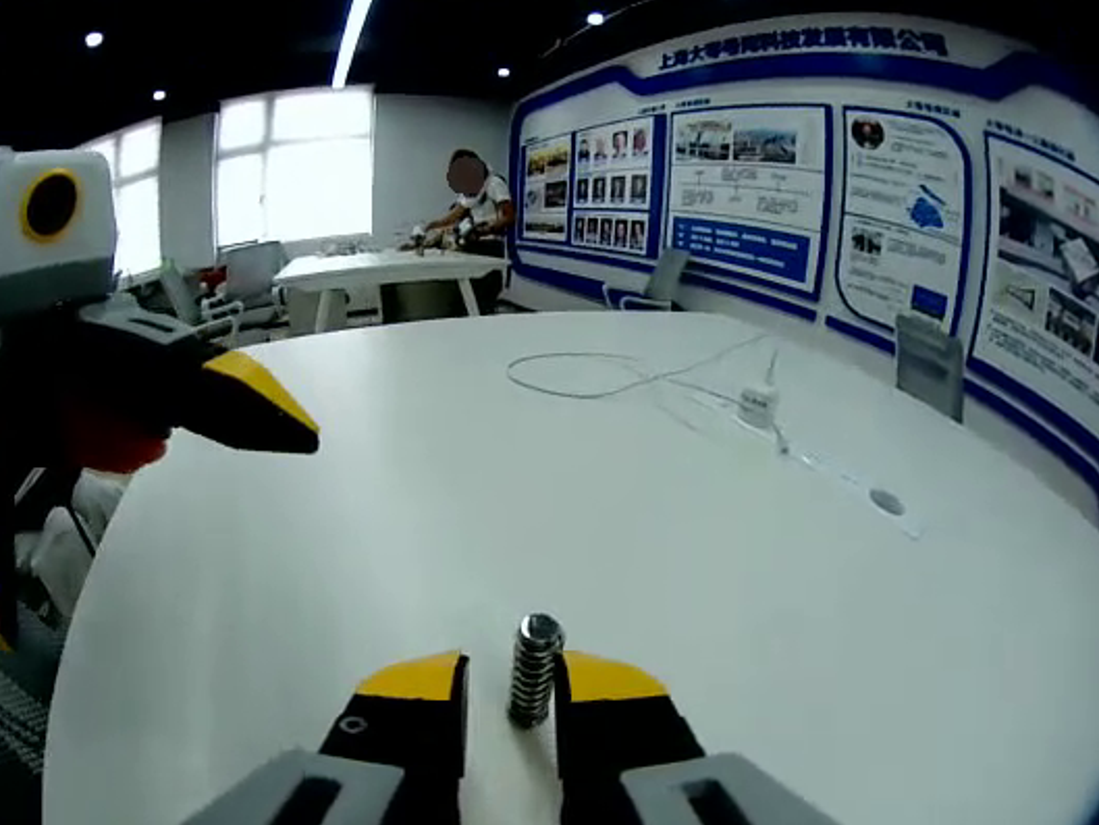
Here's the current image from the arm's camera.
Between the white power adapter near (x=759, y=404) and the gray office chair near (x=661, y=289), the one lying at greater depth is the gray office chair.
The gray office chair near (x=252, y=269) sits 265.1 cm from the camera.
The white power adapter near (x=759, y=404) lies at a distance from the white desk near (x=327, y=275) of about 191.3 cm.
